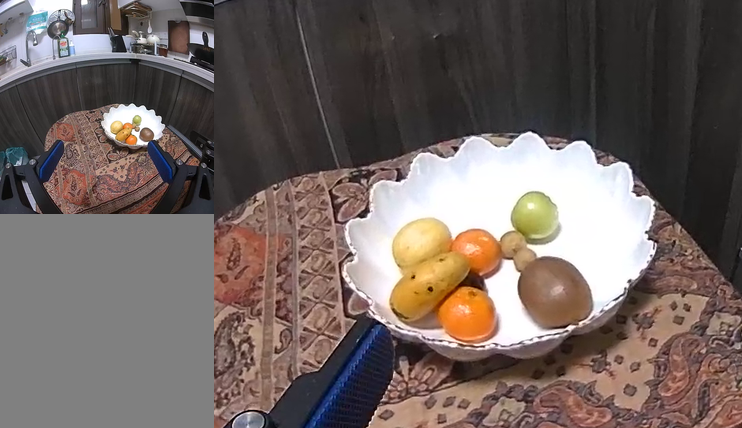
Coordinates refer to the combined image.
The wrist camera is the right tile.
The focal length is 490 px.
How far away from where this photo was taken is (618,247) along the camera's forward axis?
0.432m

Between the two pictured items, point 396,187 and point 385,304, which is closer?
point 385,304

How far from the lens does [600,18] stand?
698mm

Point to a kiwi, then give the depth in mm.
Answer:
[554, 291], 378 mm

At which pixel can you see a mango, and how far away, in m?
[432,285], 0.384 m

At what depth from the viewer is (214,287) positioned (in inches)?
19.90

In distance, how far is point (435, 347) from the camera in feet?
1.136

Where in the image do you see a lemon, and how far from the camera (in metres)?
(420, 242), 0.444 metres

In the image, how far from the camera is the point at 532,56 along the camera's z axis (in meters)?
0.734

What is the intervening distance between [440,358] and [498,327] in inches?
2.24

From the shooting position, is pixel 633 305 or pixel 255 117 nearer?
pixel 633 305

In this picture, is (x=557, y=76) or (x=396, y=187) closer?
(x=396, y=187)

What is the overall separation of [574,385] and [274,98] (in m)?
0.562

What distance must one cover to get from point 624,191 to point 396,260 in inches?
8.98

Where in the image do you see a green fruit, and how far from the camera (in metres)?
[536, 214], 0.469 metres

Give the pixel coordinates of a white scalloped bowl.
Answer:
[612,195]

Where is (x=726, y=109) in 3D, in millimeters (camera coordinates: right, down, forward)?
(269, -114, 475)

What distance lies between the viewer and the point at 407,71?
2.277 ft

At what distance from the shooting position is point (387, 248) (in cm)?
47.9

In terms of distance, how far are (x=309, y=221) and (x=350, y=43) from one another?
0.255 meters

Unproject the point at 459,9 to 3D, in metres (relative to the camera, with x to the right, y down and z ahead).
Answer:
(-0.034, -0.292, 0.659)

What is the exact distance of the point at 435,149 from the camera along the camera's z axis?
0.672 meters
